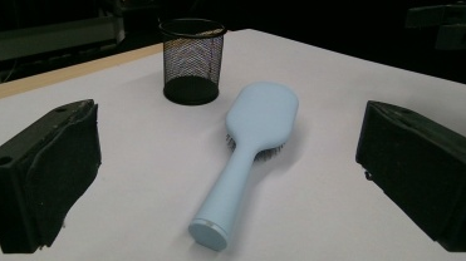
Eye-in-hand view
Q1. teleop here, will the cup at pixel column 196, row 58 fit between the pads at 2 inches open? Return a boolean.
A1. false

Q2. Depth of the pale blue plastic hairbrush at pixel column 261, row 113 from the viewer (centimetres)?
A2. 29.6 centimetres from the camera.

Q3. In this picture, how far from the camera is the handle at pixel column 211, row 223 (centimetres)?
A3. 18.9 centimetres or so.

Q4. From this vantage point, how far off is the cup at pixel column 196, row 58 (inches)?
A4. 13.6 inches.

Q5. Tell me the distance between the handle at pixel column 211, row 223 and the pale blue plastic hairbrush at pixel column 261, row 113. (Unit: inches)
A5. Around 5.6 inches, point to point.

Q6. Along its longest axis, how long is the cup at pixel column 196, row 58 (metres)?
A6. I'd put the cup at pixel column 196, row 58 at 0.129 metres.

